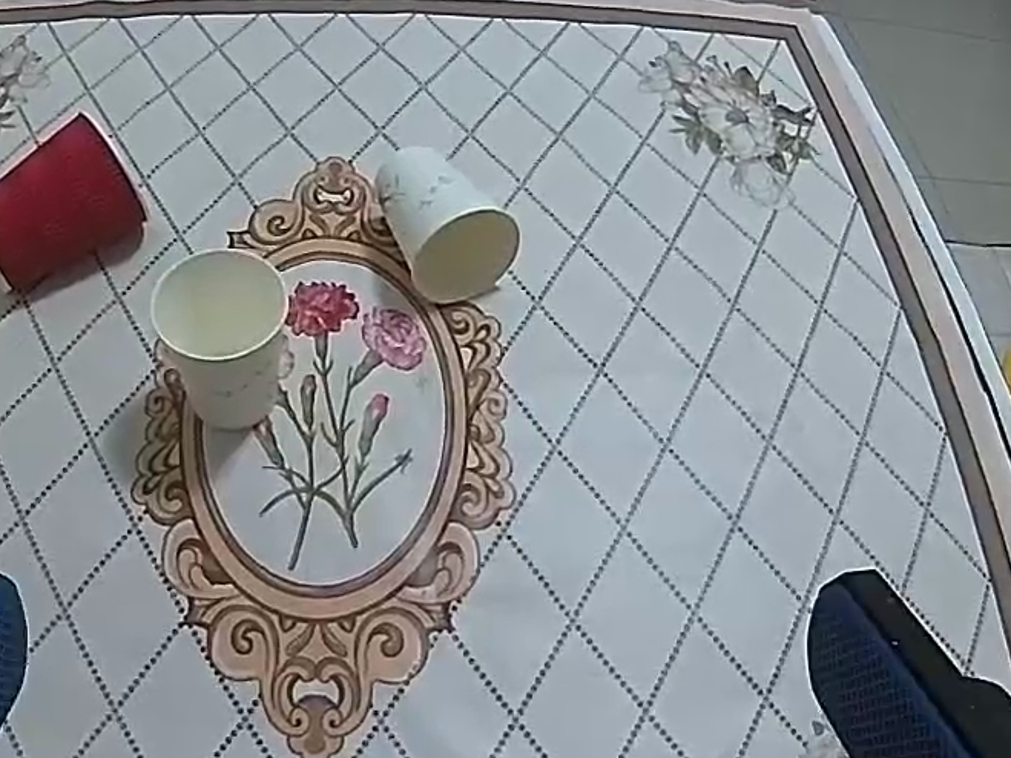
Suppose a bug flipped the camera feed horizontally. Would the red ribbed cup at 54,201 then show up to the left or right of the white paper cup at 229,333?
Answer:
right
If this photo were printed as a transparency, would the white paper cup at 229,333 appear on the right or left when viewed face-down?
Answer:
right
Suppose the lens faces north horizontally: is the red ribbed cup at 54,201 more to the east or west of the image centre?
Answer:
west
Viewing this photo on a small screen that starts at the top and scrolls down, which of the white paper cup at 229,333 or the red ribbed cup at 54,201 comes into view first?
Answer:
the red ribbed cup
If the photo were rotated 90 degrees clockwise, which would be further right: the red ribbed cup at 54,201 or the white paper cup at 229,333?
Answer:
the red ribbed cup
